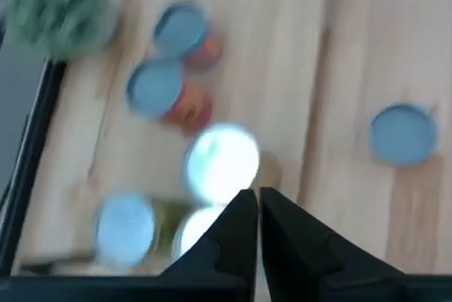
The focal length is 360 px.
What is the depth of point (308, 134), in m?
0.39
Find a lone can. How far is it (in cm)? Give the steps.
Pixel: (405, 137)
Edges: (402, 103), (402, 166)
Size in pixels = 166 − 103 = 63 px
Physical size ≈ 6.5 cm
Depth = focal length × physical size ÷ size in pixels = 360 × 6.5 ÷ 63 = 37.1 cm
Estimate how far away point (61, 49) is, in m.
0.49
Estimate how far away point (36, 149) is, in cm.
55.2
